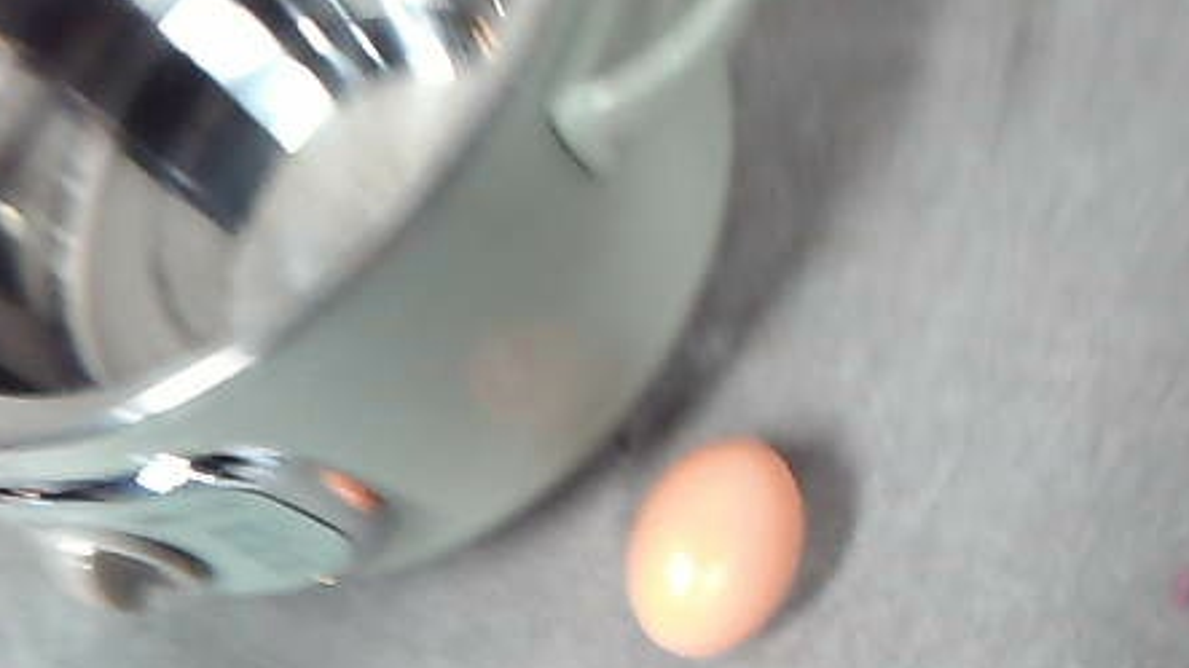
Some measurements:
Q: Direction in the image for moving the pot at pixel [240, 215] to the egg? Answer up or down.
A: down
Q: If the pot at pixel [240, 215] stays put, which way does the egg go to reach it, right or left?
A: left
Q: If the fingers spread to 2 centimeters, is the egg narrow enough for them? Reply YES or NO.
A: NO.
